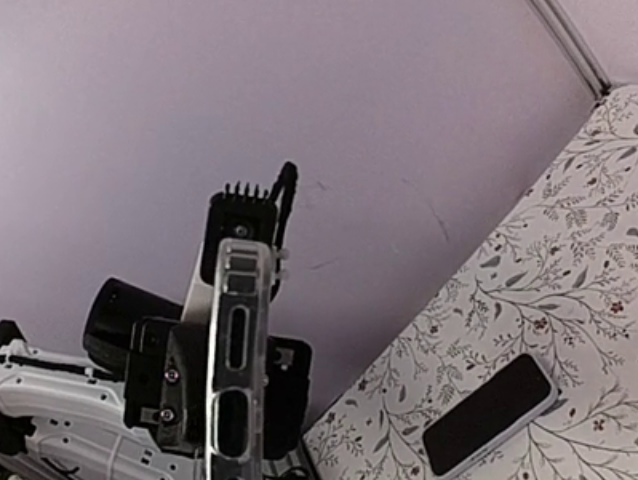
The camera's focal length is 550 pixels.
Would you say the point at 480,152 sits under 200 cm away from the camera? Yep.
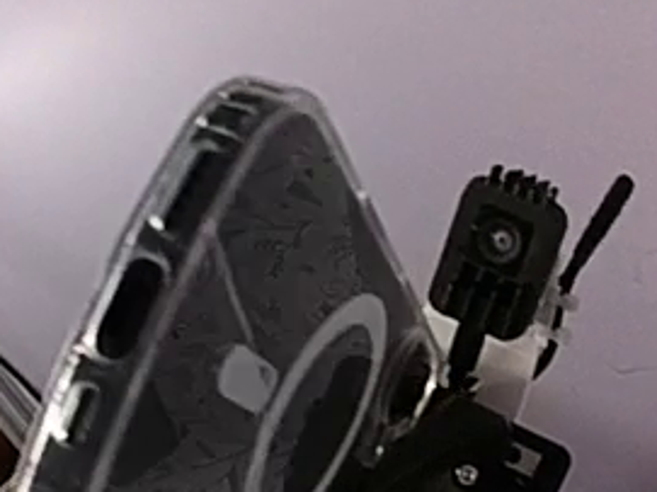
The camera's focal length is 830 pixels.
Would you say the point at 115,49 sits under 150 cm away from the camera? Yep.
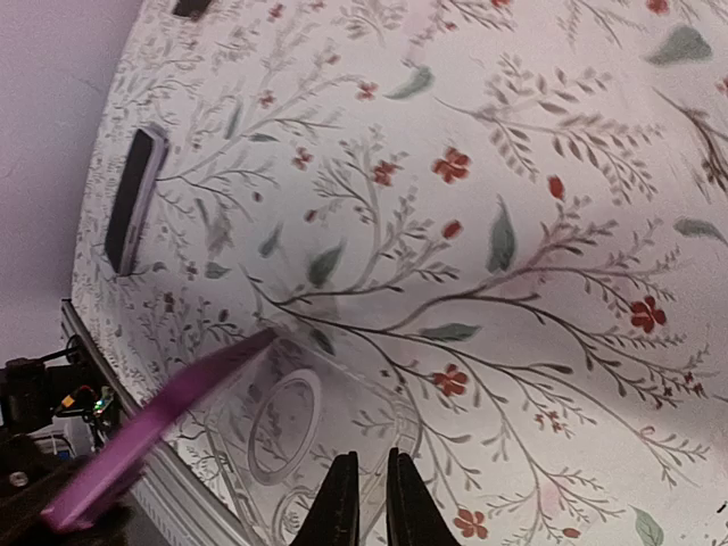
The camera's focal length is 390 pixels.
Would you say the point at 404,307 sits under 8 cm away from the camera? Nope.
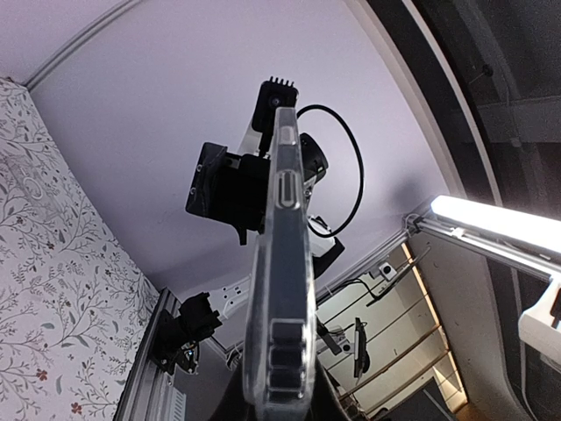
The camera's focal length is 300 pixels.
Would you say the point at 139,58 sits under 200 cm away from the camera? Yep.
